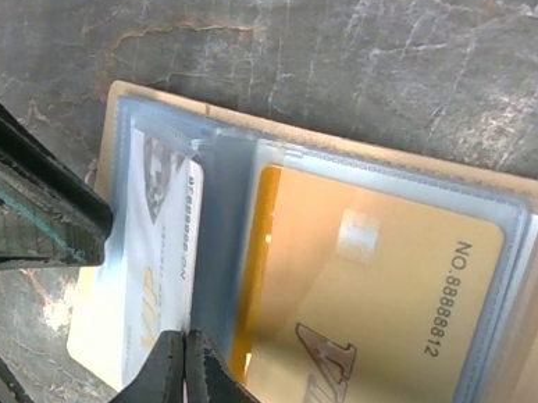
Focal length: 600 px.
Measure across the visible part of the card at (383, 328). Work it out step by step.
Actual size ≈ 5.9 cm
Opposite edges: (240, 290), (469, 351)
Size in pixels = √((469 - 240)² + (351 - 290)²) = 237 px
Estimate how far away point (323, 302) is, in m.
0.144
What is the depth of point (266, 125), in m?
0.163
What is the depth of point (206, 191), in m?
0.159
